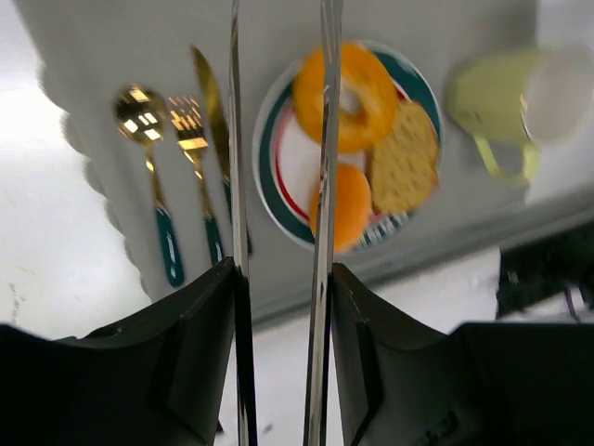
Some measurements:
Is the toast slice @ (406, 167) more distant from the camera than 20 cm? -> Yes
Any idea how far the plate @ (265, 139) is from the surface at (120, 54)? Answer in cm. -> 13.3
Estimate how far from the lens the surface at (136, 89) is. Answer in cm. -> 29.5
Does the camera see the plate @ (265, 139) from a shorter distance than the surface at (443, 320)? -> Yes
